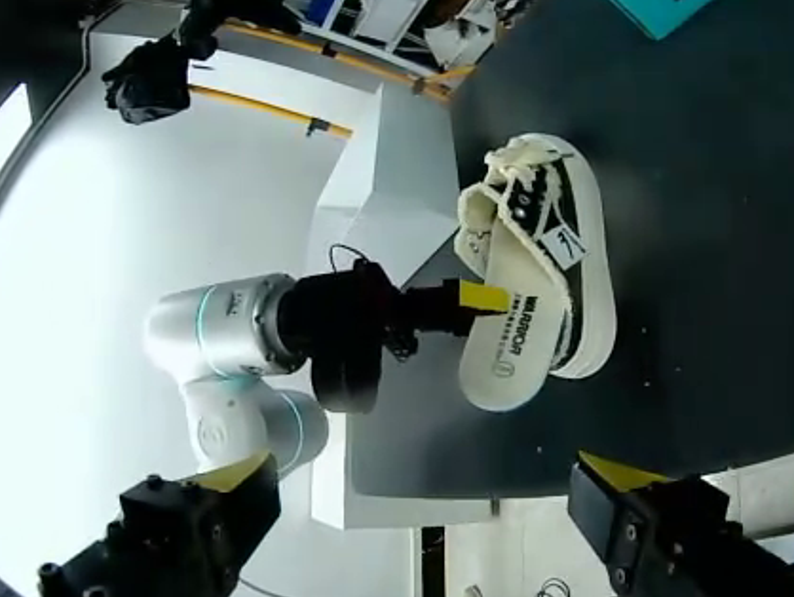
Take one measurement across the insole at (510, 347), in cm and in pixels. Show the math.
Actual size: about 12.4 cm
Edge pixels: (495, 412), (532, 254)
Apparent size = sqrt((532 - 495)^2 + (412 - 254)^2) = 162 px
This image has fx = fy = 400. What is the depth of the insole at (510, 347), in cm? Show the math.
Distance from the camera = focal length * actual size / apparent size = 400 * 12.4 / 162 = 30.6 cm
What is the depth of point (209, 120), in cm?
163.1
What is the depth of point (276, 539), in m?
1.339
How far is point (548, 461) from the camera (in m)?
0.333
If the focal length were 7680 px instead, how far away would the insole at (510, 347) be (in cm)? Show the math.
Distance from the camera = focal length * actual size / apparent size = 7680 * 12.4 / 162 = 587.9 cm
